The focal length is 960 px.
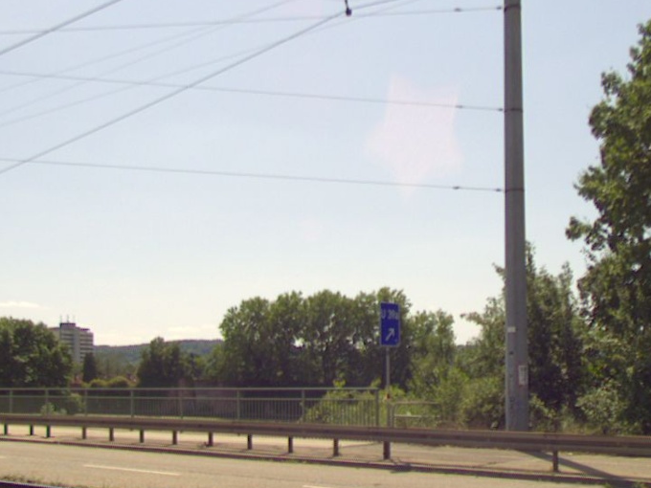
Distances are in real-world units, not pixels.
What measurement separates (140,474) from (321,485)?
13.5 feet

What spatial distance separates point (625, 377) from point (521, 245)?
4791 millimetres

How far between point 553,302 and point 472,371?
3.03 metres

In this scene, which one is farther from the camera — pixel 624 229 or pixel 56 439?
pixel 56 439

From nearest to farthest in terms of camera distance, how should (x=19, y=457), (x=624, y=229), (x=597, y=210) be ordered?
(x=19, y=457) < (x=624, y=229) < (x=597, y=210)

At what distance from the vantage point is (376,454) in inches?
833

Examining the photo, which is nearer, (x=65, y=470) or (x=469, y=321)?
(x=65, y=470)

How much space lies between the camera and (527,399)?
21.9 metres

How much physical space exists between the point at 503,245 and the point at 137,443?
11.3 metres

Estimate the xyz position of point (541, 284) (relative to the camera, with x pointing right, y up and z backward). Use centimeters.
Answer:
(591, -111, -2629)

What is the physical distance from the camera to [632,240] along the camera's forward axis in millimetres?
22977

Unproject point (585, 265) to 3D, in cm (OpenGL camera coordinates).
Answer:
(718, -61, -2664)

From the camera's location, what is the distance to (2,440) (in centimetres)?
2786

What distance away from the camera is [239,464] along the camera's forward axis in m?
20.6

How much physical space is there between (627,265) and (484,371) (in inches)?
231

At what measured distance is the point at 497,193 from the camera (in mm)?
22661

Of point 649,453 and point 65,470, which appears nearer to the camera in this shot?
point 649,453

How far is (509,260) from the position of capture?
22415mm

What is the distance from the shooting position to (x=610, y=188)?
28639 millimetres

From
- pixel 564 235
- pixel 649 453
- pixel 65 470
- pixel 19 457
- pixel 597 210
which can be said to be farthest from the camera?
pixel 564 235

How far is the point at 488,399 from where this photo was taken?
899 inches

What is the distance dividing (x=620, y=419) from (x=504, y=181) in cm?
618

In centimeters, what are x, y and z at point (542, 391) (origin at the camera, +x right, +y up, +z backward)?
(555, -368, -2421)
